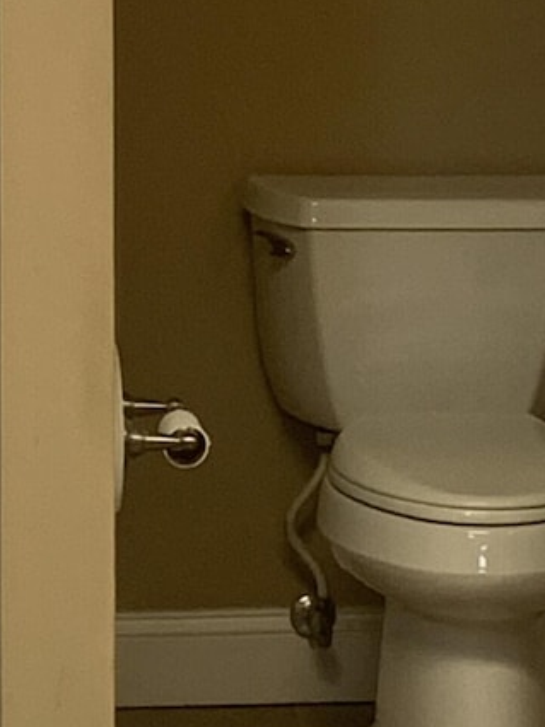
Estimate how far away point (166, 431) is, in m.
1.933
